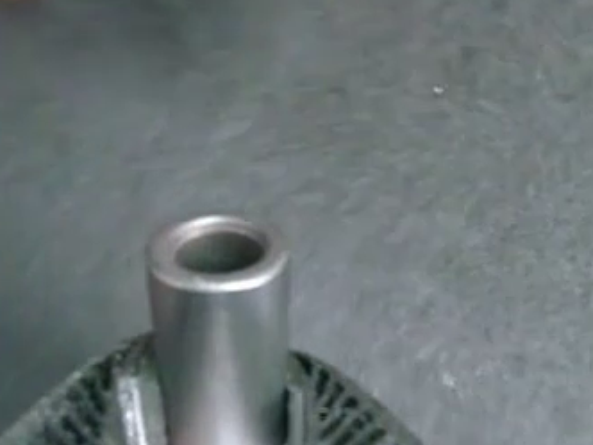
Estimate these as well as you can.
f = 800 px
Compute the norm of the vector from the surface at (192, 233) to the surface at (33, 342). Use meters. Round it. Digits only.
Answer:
0.09
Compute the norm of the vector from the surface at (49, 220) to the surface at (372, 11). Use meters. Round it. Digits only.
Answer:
0.09
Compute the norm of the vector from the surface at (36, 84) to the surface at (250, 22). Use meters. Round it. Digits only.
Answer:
0.05
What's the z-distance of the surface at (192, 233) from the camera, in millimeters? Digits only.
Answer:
121
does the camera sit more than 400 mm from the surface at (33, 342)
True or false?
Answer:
False.
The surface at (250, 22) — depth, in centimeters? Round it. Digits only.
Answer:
18
